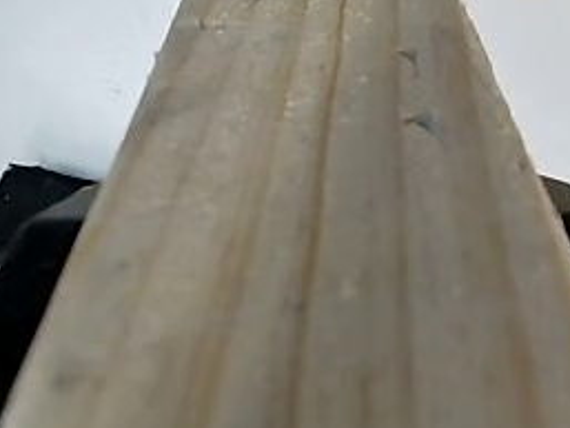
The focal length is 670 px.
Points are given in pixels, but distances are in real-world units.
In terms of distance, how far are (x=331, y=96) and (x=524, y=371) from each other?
0.122 ft

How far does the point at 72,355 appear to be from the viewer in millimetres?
62

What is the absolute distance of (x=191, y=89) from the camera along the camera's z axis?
81mm

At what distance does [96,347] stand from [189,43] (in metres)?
0.042

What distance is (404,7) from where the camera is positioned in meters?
0.088

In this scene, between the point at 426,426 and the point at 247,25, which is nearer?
the point at 426,426

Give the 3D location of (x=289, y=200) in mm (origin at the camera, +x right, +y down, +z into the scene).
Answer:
(1, -1, 70)

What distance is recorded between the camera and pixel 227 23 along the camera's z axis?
0.291 ft

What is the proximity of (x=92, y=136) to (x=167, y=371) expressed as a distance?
207mm

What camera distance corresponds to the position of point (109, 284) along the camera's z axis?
67 mm

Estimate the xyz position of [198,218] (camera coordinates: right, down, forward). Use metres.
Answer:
(-0.009, 0.000, 0.070)

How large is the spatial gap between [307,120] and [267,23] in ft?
0.065

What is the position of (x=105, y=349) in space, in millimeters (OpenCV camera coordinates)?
(-16, 12, 62)

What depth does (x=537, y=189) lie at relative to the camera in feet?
0.229

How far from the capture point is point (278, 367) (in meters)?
0.059

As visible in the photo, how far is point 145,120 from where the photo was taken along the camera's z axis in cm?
7.9

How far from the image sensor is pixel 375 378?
58mm

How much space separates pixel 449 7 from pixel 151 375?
0.060m

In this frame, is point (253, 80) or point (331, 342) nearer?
point (331, 342)

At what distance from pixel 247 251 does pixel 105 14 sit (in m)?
0.208
